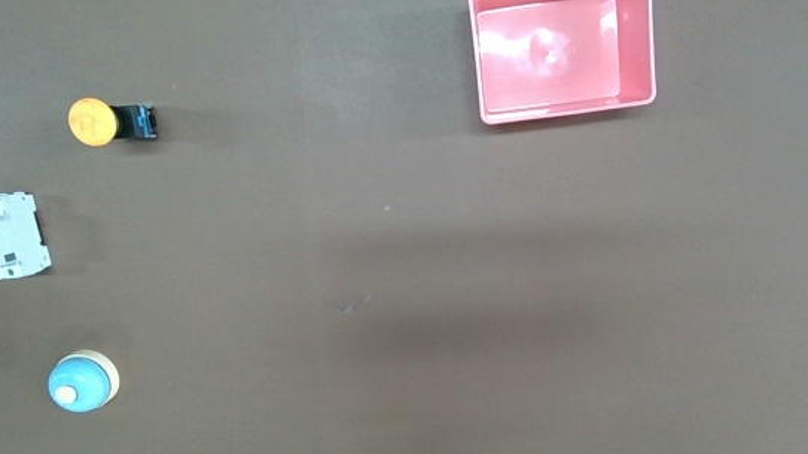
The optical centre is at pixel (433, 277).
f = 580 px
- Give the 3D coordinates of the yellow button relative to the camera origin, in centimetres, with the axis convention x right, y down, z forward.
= (-28.2, -12.6, 47.5)
